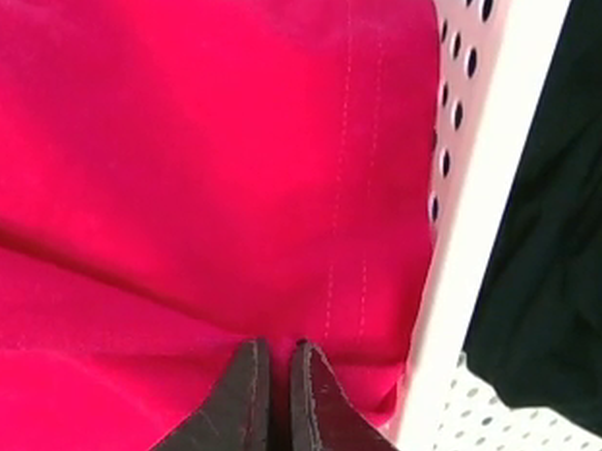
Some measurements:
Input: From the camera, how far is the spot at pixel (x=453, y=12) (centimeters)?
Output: Approximately 17cm.
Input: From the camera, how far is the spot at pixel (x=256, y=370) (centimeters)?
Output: Approximately 12cm.
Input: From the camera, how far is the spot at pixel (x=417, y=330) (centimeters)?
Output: Approximately 16cm.
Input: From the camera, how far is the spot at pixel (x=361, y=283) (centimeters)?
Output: Approximately 16cm.
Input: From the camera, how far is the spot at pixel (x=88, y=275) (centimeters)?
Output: Approximately 17cm.
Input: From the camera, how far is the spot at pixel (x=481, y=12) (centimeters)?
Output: Approximately 14cm.
